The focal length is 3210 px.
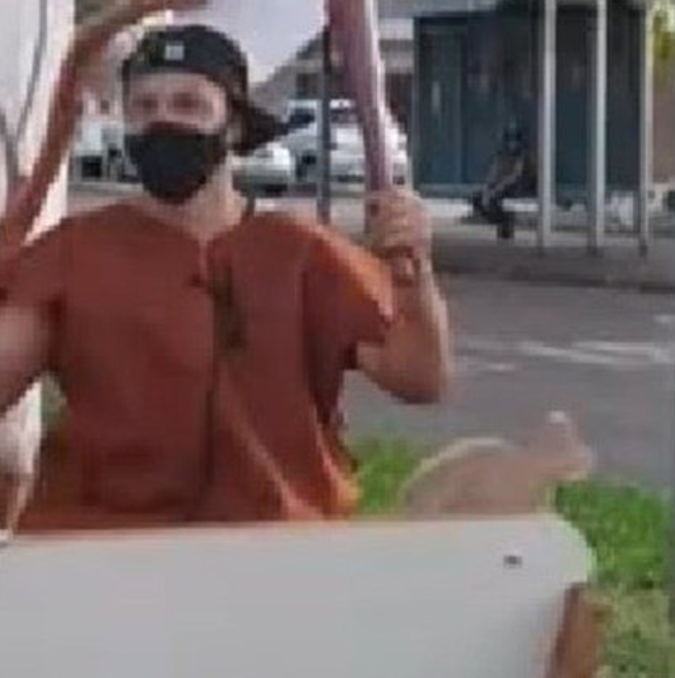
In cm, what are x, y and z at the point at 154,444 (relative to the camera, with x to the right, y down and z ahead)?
(-27, 16, 480)

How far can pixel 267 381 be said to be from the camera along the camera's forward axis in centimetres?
482

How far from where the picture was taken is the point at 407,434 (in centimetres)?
1317

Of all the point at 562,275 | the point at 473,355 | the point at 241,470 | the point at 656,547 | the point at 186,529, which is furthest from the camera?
the point at 562,275

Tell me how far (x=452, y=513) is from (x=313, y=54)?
288cm

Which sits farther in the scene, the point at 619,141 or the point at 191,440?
the point at 619,141

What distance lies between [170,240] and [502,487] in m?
0.78

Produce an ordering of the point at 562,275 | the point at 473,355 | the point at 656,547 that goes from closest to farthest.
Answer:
1. the point at 656,547
2. the point at 473,355
3. the point at 562,275

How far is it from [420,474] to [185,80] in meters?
0.70

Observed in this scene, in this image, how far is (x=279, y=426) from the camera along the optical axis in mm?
4830

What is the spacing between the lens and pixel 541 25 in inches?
1059

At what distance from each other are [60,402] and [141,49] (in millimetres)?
589

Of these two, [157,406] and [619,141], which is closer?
[157,406]

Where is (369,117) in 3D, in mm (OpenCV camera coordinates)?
(50, -344, 4977)

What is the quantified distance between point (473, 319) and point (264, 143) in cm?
1588

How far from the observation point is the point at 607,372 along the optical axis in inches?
660

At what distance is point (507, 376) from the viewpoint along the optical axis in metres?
16.6

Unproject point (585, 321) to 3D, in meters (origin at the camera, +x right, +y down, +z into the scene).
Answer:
(1.60, -0.11, 20.74)

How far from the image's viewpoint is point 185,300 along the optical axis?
15.7 feet

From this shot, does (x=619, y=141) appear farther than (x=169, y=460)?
Yes

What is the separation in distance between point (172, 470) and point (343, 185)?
89.5 ft

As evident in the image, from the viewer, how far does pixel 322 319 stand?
190 inches

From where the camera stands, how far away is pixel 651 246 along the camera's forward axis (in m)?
27.9
